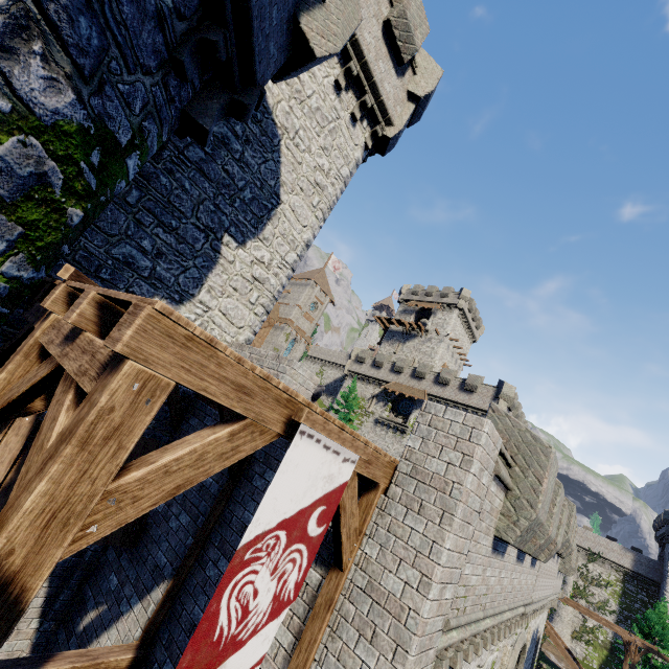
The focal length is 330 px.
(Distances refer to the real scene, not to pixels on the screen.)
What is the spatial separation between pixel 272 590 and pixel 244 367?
211 centimetres

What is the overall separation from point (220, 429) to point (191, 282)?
596 cm

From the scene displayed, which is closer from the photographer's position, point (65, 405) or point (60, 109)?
point (65, 405)

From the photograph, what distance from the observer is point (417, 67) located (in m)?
12.4

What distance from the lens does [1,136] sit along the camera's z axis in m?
3.17

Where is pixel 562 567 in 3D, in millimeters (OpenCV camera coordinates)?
(13229, 13472, 19375)

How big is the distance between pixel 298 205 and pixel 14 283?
713cm

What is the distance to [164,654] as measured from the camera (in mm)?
5164

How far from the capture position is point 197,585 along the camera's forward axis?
550 centimetres

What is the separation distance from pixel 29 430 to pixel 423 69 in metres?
15.7

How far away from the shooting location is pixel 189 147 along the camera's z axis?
7340 millimetres

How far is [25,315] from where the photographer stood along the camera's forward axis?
5469 mm

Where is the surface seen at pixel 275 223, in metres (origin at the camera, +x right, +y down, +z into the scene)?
(-1.64, -3.09, 9.27)

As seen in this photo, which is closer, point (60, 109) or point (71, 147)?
point (60, 109)

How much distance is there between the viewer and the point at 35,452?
235 cm

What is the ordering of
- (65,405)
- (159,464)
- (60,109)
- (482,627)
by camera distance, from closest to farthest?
(159,464)
(65,405)
(60,109)
(482,627)

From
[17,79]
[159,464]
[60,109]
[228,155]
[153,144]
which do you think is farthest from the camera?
[228,155]

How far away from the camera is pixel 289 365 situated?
713cm

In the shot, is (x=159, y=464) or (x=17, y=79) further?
(x=17, y=79)

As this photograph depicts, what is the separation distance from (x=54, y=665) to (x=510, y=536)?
6.78m

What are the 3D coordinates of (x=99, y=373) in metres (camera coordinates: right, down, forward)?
(-1.64, 0.27, 2.34)

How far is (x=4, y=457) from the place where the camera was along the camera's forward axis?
5.32 metres

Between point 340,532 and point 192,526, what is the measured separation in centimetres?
351
